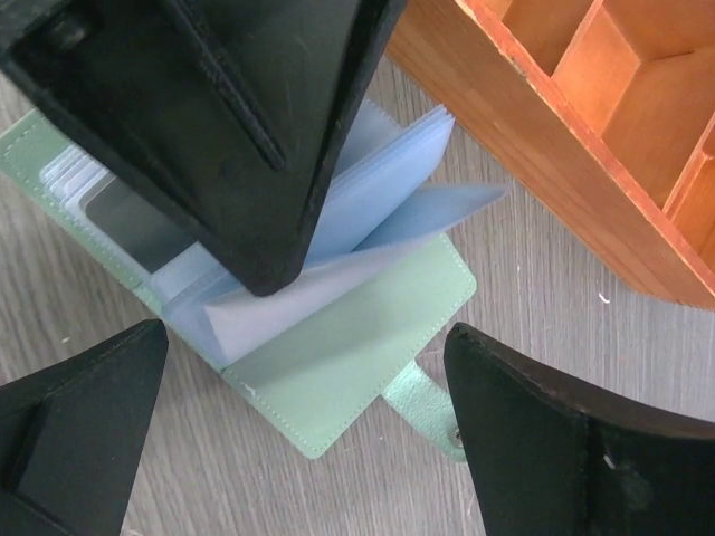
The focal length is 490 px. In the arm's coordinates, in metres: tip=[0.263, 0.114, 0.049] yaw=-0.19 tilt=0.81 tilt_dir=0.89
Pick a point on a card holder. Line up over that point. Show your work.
Card holder: pixel (334, 334)
Where the gripper would land: (259, 306)
Error right in the picture ≈ 0.031 m
Error up in the picture ≈ -0.014 m
Picture right, in the arm's axes = (cos(yaw), sin(yaw)) = (cos(-0.19), sin(-0.19)) = (0.982, -0.189)
Picture up, in the arm's axes = (-sin(yaw), cos(yaw)) = (0.189, 0.982)
Move = error right × picture right + error up × picture up = 0.031 × (0.982, -0.189) + (-0.014) × (0.189, 0.982) = (0.028, -0.020) m
New position = tip + move = (0.263, 0.114) + (0.028, -0.020) = (0.291, 0.094) m
Distance to move = √(0.028² + (-0.020)²) = 0.034 m
Lined up already (within 0.02 m)? 0.034 ≥ 0.02, so no
